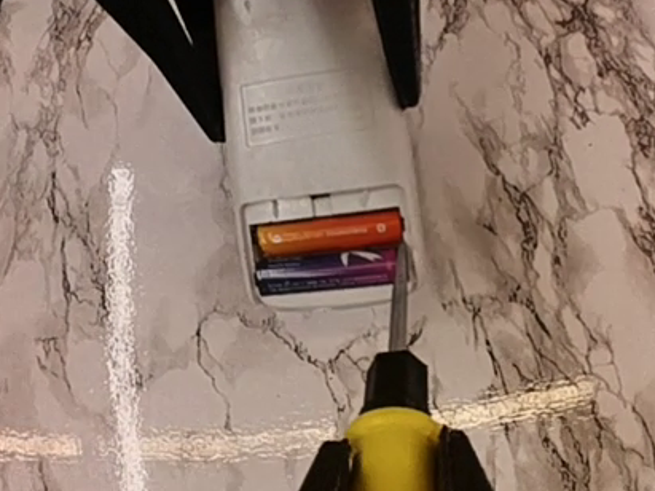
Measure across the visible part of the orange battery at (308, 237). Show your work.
True span: about 4.3 cm
Edge pixels: (258, 244), (402, 226)
Span in the image = sqrt((402 - 258)^2 + (244 - 226)^2) = 145 px
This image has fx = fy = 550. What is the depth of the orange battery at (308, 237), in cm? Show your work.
Distance from the camera = focal length * true span / span in the image = 550 * 4.3 / 145 = 16.3 cm
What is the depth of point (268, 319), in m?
0.236
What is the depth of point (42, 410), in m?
0.211
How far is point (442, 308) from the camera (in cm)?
24.2
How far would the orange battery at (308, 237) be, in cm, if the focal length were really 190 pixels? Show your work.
Distance from the camera = focal length * true span / span in the image = 190 * 4.3 / 145 = 5.6 cm
